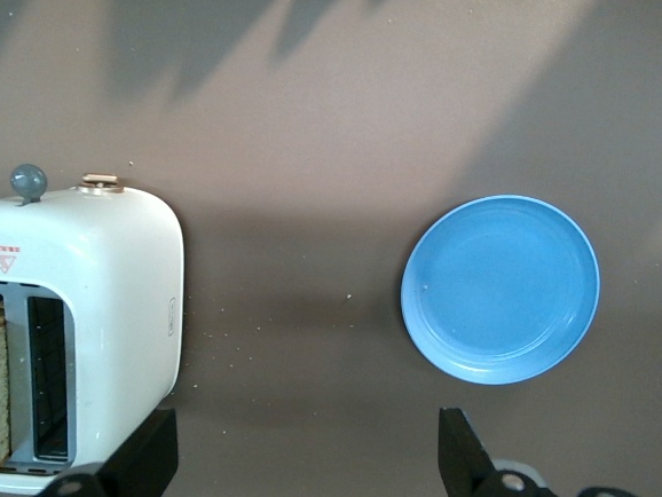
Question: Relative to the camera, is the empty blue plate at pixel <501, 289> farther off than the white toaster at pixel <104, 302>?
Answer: Yes

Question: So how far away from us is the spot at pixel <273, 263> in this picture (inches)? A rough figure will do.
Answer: Around 18 inches.

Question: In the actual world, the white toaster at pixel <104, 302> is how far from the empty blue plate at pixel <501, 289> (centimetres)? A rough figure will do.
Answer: Best guess: 37 centimetres.

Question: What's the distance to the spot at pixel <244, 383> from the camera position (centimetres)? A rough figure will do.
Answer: Estimated at 49 centimetres.

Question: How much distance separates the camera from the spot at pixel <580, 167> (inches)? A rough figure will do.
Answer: Approximately 17 inches.

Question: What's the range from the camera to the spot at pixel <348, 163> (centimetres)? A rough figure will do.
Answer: 44 centimetres, roughly.

